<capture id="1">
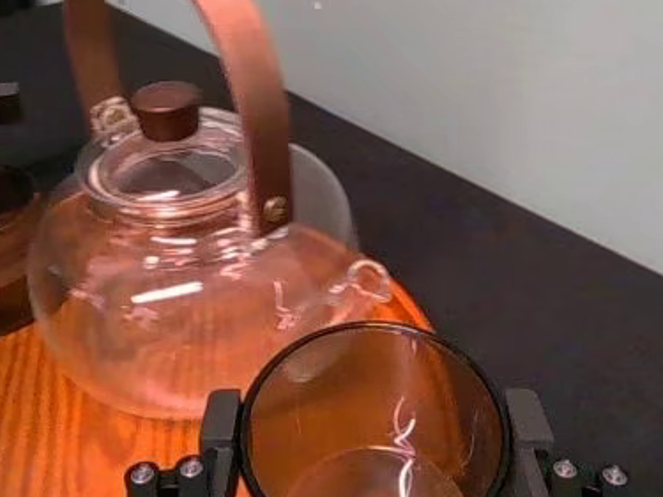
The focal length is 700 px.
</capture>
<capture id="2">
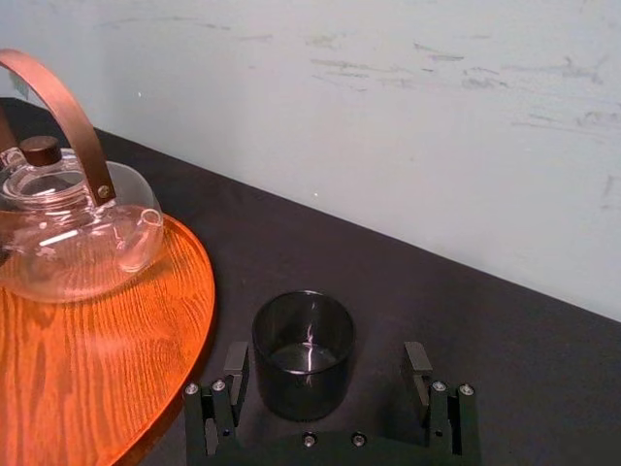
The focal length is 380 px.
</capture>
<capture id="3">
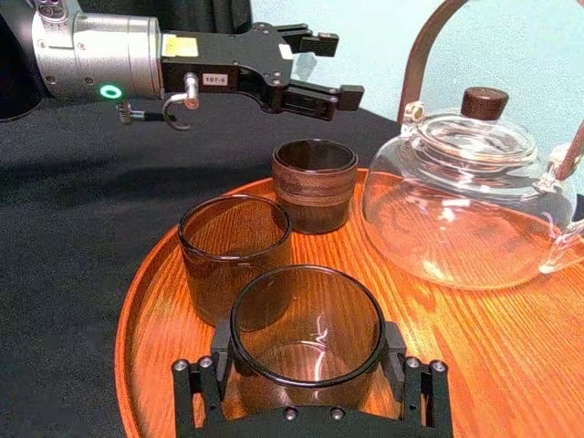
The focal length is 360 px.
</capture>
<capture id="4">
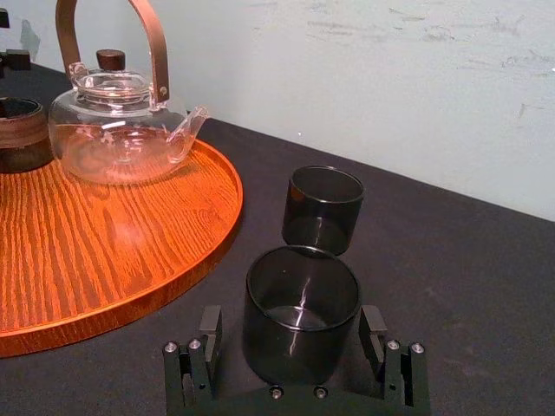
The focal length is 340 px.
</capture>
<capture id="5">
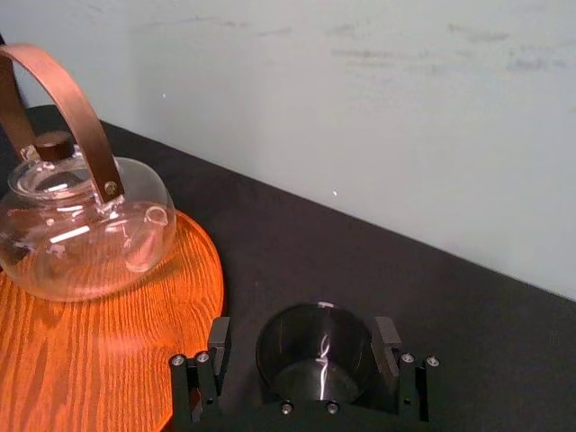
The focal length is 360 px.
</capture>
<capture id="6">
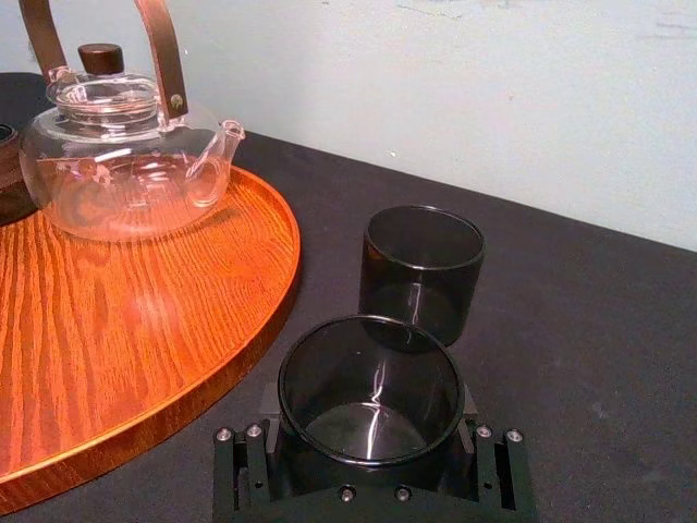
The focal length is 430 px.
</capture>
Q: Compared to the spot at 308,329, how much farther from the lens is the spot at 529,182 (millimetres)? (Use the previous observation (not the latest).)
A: Close to 50 millimeters.
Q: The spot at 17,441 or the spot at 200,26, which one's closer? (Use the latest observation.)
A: The spot at 17,441, by the look of it.
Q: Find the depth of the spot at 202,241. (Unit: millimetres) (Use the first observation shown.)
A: 264 millimeters from the camera.
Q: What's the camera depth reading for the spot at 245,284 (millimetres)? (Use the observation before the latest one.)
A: Depth: 314 millimeters.
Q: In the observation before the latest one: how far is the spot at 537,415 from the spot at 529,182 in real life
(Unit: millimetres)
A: approx 168 millimeters
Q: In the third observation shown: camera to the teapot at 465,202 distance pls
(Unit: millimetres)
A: 225 millimeters or so.
